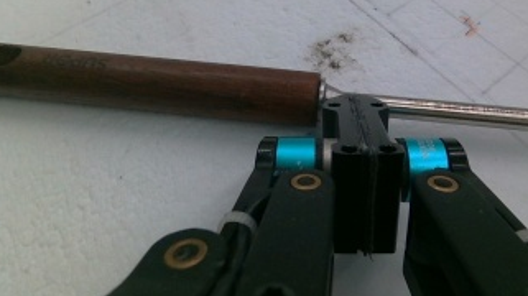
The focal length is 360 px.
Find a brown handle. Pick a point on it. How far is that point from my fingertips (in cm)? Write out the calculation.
Where the fingertips would meet: at (348, 132), depth: about 11.4 cm
Brown handle: at (138, 83), depth: about 11.4 cm
Ahead = object depth - fingertip depth = 11.4 - 11.4 = 0.0 cm
Right of the fingertips: about -6.7 cm
Down from the fingertips: about -1.6 cm
Total distance = sqrt(ahead^2 + right^2 + down^2) = sqrt(0.0^2 + (-6.7)^2 + (-1.6)^2) = 6.9 cm
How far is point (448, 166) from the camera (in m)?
0.080
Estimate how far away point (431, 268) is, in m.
0.067
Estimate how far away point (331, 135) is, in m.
0.092
